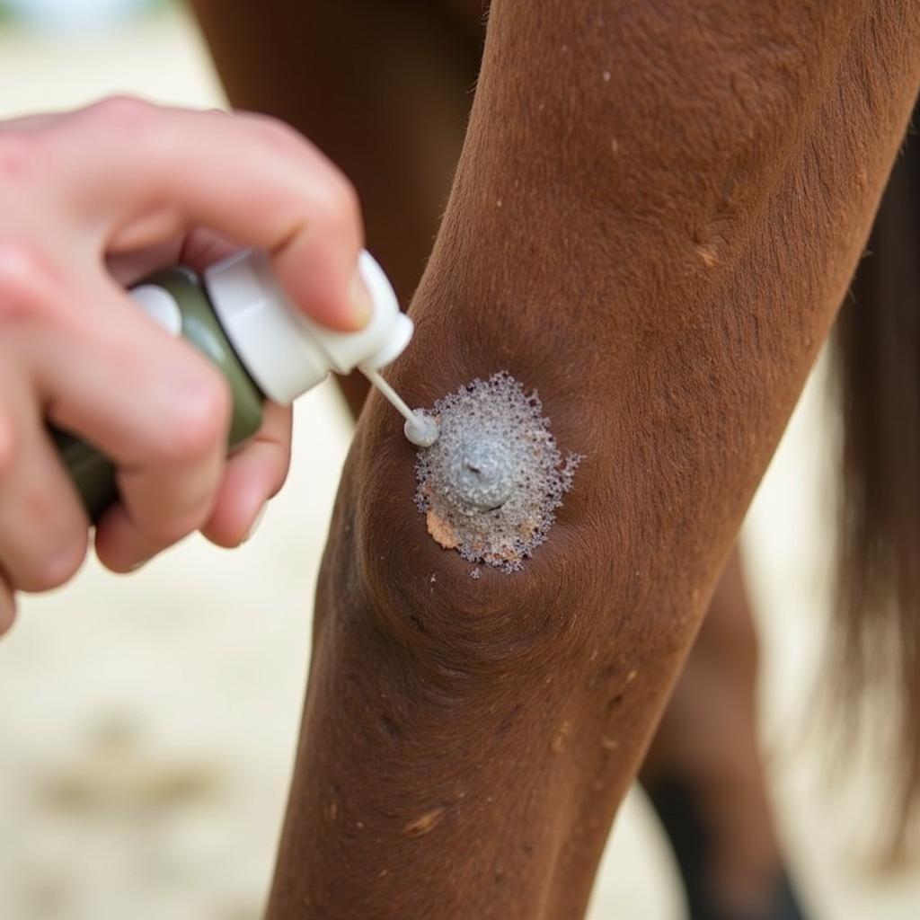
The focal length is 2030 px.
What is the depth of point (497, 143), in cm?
48.9
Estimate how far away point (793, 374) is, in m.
0.53
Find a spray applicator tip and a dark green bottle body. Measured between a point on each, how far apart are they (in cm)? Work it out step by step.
Spray applicator tip: at (414, 420), depth ~ 50.0 cm
Dark green bottle body: at (206, 343), depth ~ 44.1 cm
Offset in the image plane ~ 4.6 cm
Depth offset = 50.0 - 44.1 = 5.9 cm
Straight-line distance = sqrt(offset in the image plane**2 + depth offset**2) = sqrt(4.6**2 + 5.9**2) = 7.5 cm
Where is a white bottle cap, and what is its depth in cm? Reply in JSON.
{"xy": [293, 332], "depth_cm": 44.4}
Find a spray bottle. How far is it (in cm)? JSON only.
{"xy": [257, 349], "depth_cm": 44.4}
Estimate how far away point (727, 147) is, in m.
0.48
